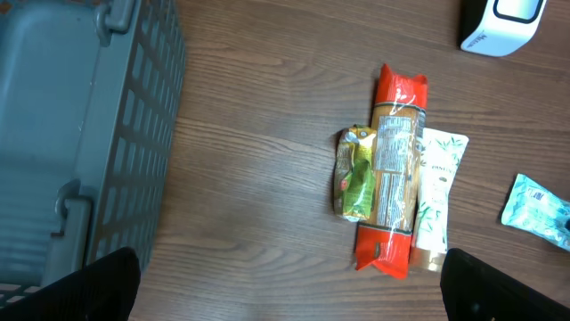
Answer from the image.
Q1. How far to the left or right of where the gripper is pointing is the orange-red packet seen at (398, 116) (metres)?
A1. About 0.162 metres to the right.

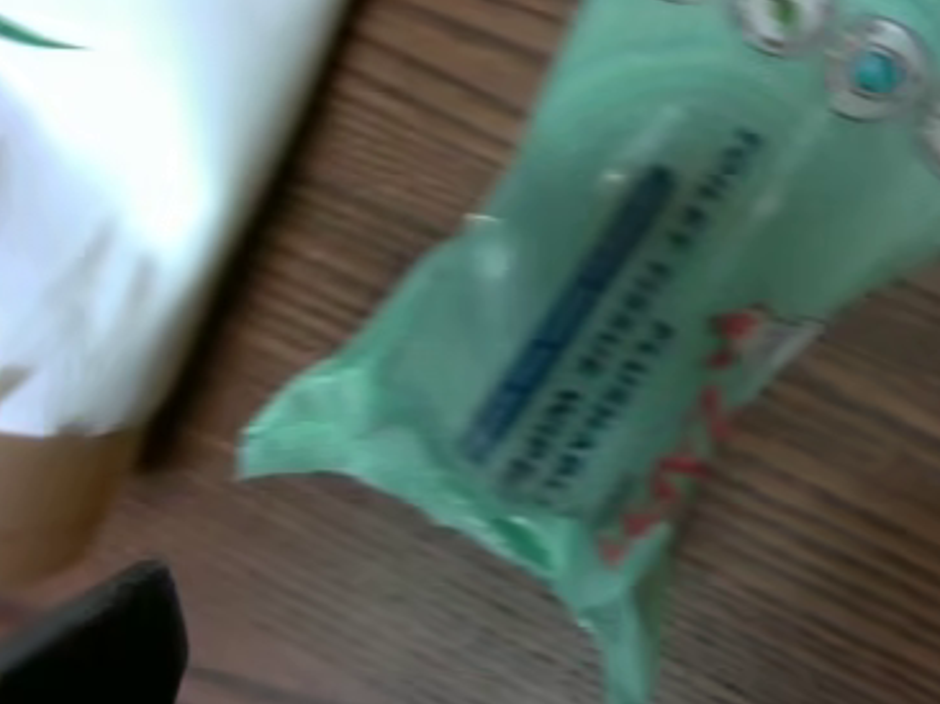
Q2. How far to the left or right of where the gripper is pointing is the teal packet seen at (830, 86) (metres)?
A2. About 0.034 metres to the right.

